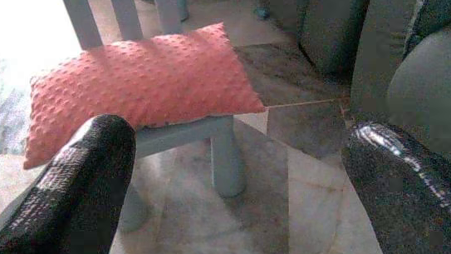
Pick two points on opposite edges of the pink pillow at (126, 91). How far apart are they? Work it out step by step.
Actual size ≈ 39.6 cm
Edge pixels: (31, 115), (240, 64)
Apparent size = √((240 - 31)² + (115 - 64)²) = 215 px
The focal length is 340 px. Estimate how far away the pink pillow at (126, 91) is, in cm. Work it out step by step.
Depth = focal length · actual size / apparent size = 340 · 39.6 / 215 = 62.6 cm
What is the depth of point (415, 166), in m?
0.07
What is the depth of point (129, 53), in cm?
66.2
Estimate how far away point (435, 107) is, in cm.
54.1
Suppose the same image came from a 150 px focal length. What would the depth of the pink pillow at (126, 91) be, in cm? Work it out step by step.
Depth = focal length · actual size / apparent size = 150 · 39.6 / 215 = 27.6 cm
